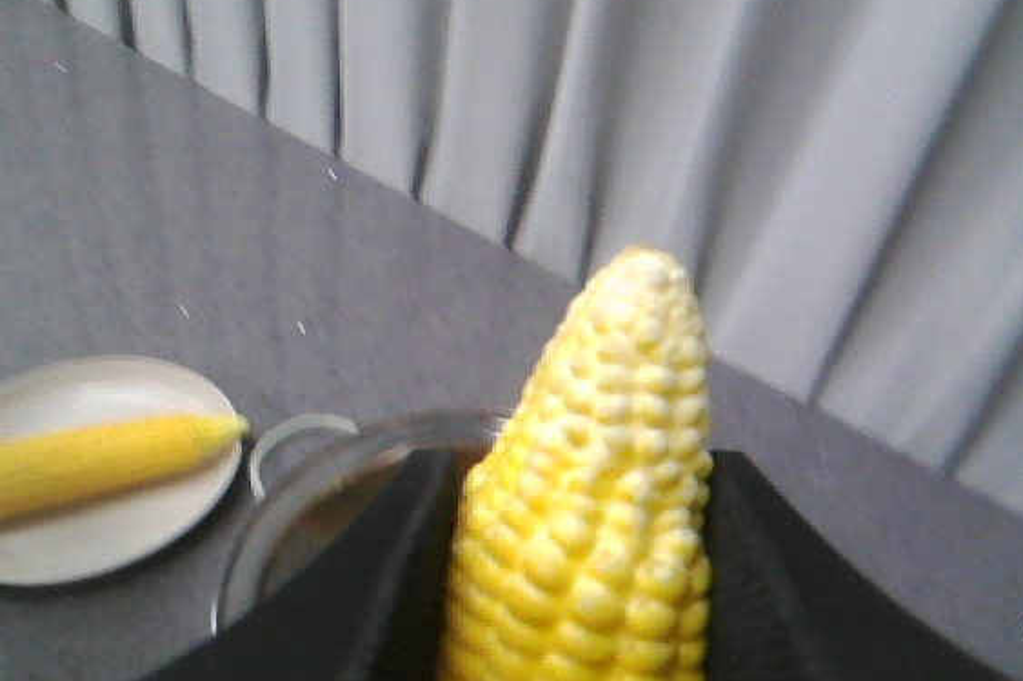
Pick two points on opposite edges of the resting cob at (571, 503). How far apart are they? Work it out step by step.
Physical size ≈ 2.9 cm
Edge pixels: (462, 502), (703, 505)
Size in pixels = sqrt((703 - 462)^2 + (505 - 502)^2) = 241 px
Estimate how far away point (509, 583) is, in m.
0.10
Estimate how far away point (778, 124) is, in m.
0.70
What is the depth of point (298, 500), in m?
0.49
